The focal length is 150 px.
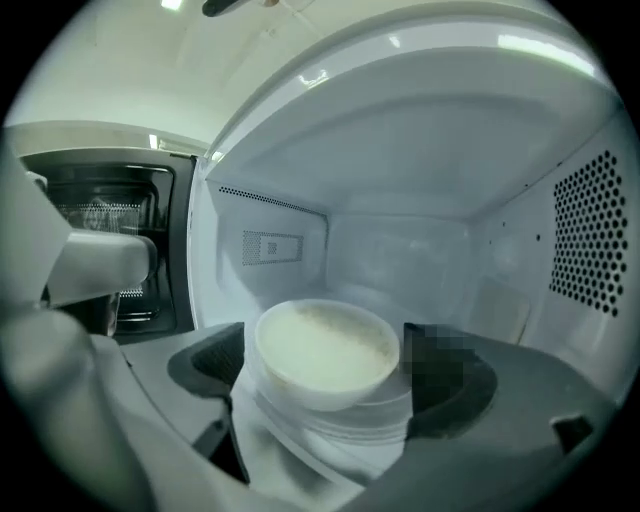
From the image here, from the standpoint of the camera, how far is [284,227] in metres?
0.265

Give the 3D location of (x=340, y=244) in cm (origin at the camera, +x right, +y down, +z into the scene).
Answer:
(4.4, -2.3, 32.4)

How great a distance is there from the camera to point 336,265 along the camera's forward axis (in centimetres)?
33.5

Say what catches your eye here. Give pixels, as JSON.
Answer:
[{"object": "glass turntable", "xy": [330, 445]}]

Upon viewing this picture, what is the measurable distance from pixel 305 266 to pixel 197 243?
20.9 cm

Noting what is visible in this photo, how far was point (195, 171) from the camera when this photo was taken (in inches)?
5.20

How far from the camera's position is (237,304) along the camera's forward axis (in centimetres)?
19.6

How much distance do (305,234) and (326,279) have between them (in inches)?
4.50

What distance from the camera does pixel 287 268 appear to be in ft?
0.947

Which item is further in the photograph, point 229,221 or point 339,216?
point 339,216

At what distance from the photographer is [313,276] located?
331 mm

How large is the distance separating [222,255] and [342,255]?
0.230 m

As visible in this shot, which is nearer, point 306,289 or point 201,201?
point 201,201

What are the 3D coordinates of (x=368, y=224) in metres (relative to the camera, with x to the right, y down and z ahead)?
(0.094, -0.060, 0.284)

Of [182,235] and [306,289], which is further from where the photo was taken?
[306,289]

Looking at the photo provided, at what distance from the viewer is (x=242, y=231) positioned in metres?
0.204

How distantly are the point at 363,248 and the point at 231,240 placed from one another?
23.5 cm

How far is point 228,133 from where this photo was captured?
9.0cm
